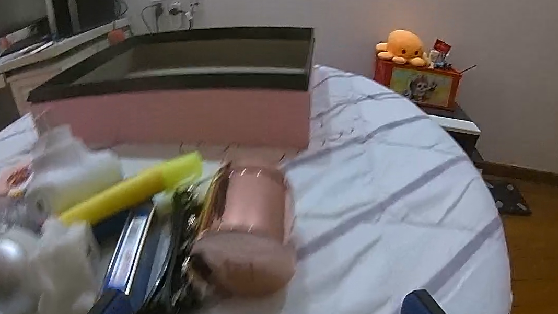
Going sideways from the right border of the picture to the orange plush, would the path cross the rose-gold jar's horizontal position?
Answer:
No.
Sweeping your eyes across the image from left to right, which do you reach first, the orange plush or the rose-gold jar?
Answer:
The rose-gold jar.
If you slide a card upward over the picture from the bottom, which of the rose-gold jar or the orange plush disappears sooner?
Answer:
The rose-gold jar.
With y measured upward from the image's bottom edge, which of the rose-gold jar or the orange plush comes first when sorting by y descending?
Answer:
The orange plush.
